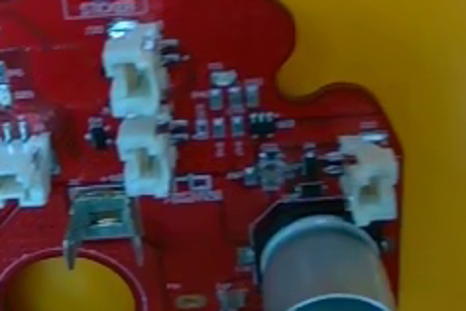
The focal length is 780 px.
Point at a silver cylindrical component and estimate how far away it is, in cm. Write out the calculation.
Location: (329, 304)
Edges: (263, 307), (393, 300)
Span in the image = √((393 − 263)² + (307 − 300)²) = 130 px
Physical span ≈ 1.5 cm
Distance = focal length × physical span ÷ span in the image = 780 × 1.5 ÷ 130 = 9.0 cm
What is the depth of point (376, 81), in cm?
10.6
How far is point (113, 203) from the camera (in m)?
0.101
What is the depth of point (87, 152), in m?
0.099
